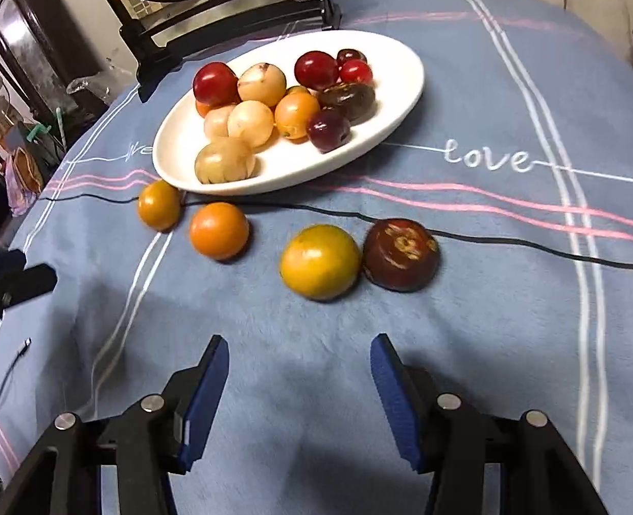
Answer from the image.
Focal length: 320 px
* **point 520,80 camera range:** 21 centimeters
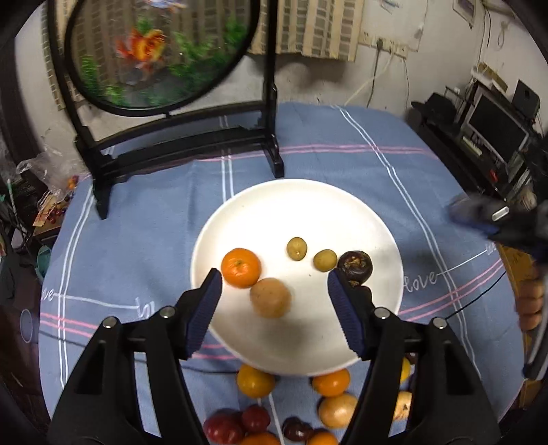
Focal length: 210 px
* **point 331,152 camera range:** 39 centimeters
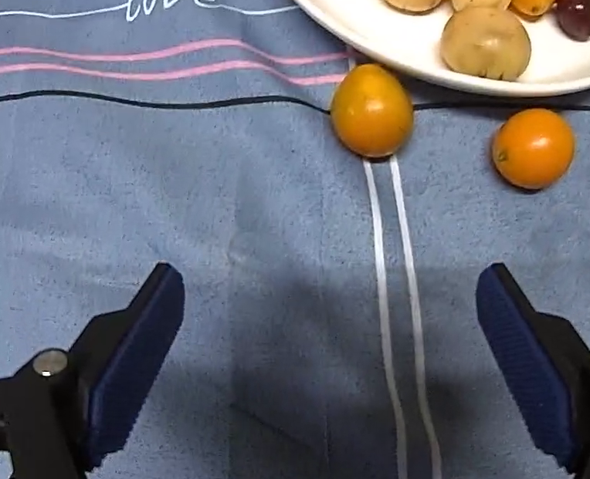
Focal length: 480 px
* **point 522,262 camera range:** 20 centimeters
